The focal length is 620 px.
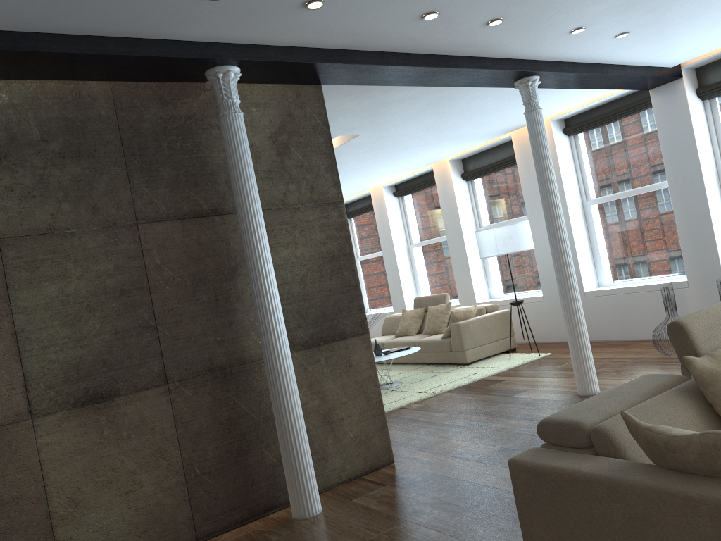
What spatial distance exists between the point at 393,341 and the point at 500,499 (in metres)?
5.88

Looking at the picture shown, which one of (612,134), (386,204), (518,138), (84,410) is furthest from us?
(386,204)

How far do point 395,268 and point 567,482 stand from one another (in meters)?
9.35

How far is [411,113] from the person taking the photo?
651 cm

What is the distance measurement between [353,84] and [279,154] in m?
0.89

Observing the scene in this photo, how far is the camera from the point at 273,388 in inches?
156

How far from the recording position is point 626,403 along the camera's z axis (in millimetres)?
2597

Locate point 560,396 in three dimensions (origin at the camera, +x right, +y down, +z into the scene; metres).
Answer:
(1.83, 1.15, 5.71)

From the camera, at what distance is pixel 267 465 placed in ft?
13.6

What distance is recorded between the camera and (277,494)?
4.15 m

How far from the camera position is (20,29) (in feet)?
10.5

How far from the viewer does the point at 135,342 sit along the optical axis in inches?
148

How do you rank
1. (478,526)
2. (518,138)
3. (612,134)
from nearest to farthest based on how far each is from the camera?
(478,526) < (612,134) < (518,138)

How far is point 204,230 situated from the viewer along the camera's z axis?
4.09 m

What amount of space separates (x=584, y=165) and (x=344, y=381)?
5.44 meters

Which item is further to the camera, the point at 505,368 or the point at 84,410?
the point at 505,368

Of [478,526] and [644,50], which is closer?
[478,526]

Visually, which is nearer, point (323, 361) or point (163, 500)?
point (163, 500)

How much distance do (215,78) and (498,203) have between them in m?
6.55

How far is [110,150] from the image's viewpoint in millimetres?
3820

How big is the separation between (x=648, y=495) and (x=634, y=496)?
53 millimetres

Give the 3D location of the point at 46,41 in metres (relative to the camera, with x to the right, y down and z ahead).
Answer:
(-1.66, -1.21, 3.29)

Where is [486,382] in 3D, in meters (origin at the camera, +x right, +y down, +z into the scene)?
(1.41, 1.25, 7.01)
